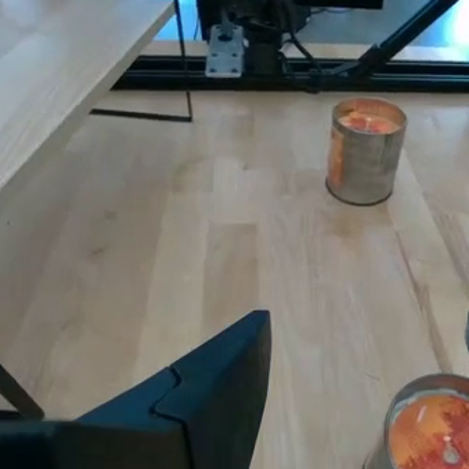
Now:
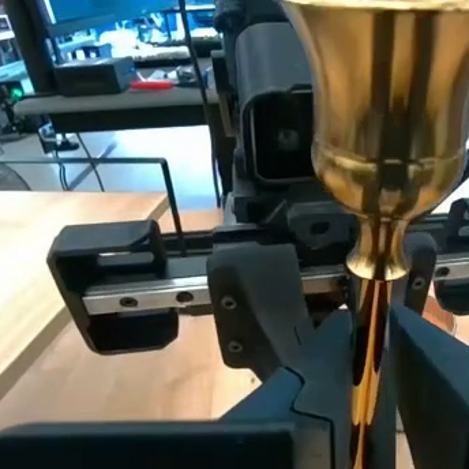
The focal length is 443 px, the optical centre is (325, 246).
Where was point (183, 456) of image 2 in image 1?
on the gripper
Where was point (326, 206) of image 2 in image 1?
out of view
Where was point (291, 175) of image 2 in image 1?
out of view
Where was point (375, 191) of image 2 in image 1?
moved
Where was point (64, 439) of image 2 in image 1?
on the gripper
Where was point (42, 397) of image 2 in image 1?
[71, 172]
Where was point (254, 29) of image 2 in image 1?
out of view
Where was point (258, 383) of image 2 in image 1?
[249, 172]
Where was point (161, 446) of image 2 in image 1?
on the gripper
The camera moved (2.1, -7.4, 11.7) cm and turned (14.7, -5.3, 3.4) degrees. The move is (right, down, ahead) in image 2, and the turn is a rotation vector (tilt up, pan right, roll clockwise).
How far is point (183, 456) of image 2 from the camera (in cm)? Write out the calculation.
Match in image 1: it moves with the camera, so can't triangulate
Estimated depth ≈ 3.6 cm
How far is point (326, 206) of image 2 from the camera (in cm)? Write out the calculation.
Match in image 1: out of view, so can't triangulate
Estimated depth ≈ 16.6 cm
